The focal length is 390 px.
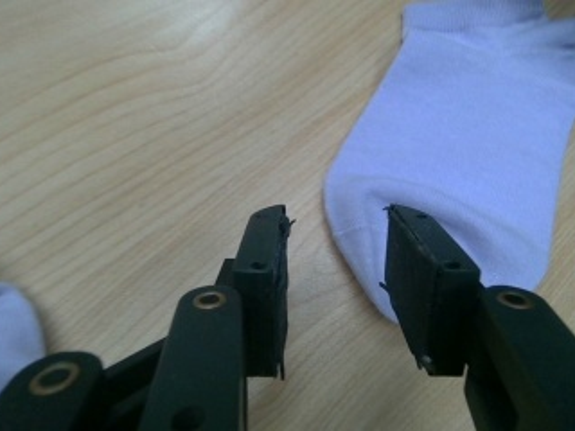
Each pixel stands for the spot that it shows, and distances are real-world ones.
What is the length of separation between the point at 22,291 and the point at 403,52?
178 millimetres

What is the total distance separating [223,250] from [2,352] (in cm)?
6.8

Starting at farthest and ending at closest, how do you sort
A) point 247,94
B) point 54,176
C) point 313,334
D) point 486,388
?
point 247,94 > point 54,176 > point 313,334 > point 486,388

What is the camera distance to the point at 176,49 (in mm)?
177

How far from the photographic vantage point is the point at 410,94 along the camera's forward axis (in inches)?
6.58

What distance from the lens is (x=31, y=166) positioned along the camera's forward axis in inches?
5.75

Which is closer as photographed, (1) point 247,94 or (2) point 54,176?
(2) point 54,176

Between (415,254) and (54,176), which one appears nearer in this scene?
(415,254)

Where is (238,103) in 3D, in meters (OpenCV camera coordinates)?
(-0.021, -0.047, 0.164)

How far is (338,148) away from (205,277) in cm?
7.2

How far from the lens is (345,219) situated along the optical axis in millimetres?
131

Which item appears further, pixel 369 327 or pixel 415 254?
pixel 369 327

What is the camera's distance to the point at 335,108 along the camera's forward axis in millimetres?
165

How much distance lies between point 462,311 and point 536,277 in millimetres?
79

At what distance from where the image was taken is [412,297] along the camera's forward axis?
80 mm

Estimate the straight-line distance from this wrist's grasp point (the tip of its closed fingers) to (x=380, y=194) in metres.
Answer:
0.028

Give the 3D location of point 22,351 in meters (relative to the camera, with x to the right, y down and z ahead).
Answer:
(-0.074, 0.038, 0.109)

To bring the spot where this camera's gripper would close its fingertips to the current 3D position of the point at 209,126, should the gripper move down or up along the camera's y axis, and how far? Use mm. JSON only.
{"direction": "up", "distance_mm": 43}

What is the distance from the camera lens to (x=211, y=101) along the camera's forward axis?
0.164m

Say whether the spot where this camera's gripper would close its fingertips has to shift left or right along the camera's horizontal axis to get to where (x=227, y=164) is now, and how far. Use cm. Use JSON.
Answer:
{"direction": "left", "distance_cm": 3.5}

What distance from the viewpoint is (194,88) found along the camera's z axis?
0.167m

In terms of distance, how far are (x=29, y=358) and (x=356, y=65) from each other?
6.46 inches

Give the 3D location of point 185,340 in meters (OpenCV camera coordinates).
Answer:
(-0.016, 0.019, 0.060)

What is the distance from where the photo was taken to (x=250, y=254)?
0.079m

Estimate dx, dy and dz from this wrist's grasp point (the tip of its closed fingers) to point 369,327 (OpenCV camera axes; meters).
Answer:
(0.014, 0.028, 0.010)

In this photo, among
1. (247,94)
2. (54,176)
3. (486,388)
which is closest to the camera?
(486,388)
